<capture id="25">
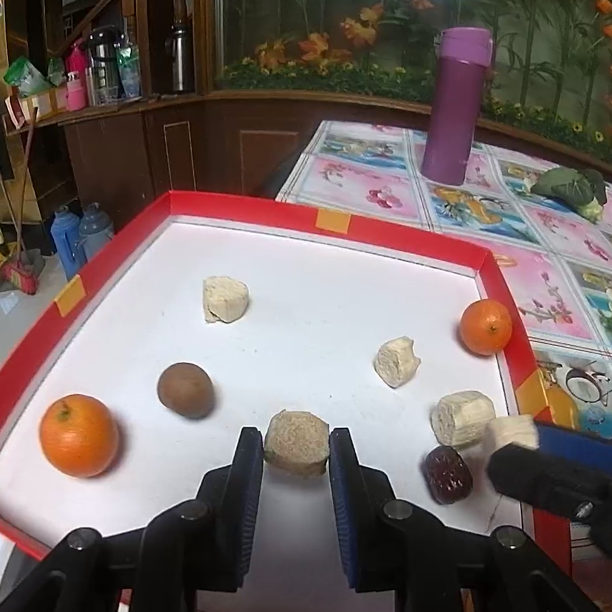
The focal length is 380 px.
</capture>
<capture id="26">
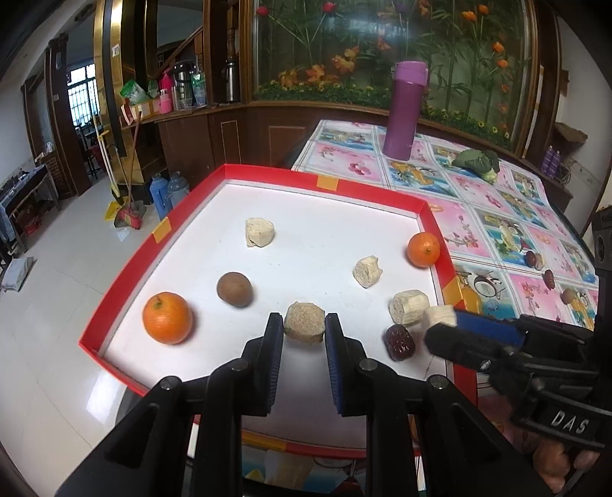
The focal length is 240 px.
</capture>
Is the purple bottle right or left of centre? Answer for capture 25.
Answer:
Right
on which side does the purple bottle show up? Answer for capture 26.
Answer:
Right
